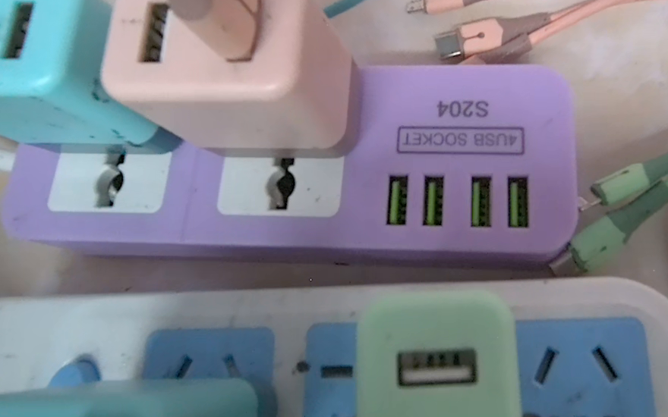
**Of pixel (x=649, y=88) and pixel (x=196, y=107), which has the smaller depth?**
Pixel (x=196, y=107).

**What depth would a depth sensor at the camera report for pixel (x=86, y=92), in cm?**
12.0 centimeters.

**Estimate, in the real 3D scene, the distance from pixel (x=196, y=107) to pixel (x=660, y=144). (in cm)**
13.3 centimeters.

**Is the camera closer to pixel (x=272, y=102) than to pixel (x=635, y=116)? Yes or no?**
Yes.

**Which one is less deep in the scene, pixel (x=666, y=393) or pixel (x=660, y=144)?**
Pixel (x=666, y=393).

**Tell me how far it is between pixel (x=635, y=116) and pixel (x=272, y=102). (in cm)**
11.7 centimeters.

